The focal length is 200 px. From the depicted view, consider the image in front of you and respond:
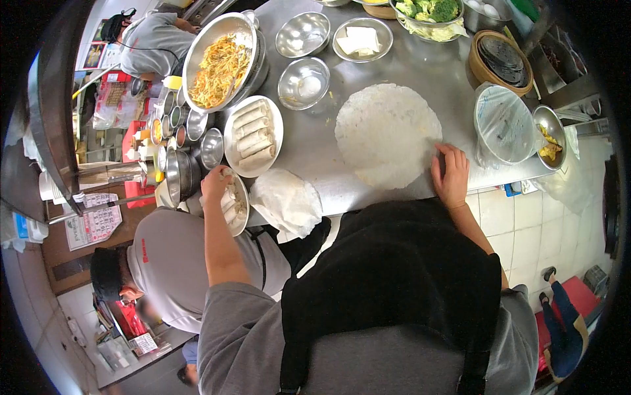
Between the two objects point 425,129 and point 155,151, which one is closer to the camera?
point 425,129

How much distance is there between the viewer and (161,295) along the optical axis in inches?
16.98

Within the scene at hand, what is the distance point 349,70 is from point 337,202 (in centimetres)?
35.9

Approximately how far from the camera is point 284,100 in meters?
0.494

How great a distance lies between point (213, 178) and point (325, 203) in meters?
0.330

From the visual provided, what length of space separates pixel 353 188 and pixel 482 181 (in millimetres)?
332

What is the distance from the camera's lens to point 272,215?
62.8 centimetres

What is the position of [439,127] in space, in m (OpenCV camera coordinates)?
(0.297, -0.179, 0.370)

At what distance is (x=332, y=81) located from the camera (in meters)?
0.469

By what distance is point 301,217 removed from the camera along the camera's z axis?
58.7 centimetres

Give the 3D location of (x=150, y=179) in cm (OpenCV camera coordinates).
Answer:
(-108.8, -17.8, 106.4)

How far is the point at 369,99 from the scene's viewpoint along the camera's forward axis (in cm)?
42.8

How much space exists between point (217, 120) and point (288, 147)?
14.76 inches

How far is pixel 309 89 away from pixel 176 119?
0.614m

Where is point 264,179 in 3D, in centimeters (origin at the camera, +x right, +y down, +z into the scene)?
(-14.1, -8.0, 61.6)

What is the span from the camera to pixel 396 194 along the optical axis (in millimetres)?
451

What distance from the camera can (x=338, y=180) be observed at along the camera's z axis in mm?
516

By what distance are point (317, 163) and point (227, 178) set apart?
28.6 centimetres

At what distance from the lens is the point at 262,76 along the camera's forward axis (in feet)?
1.733
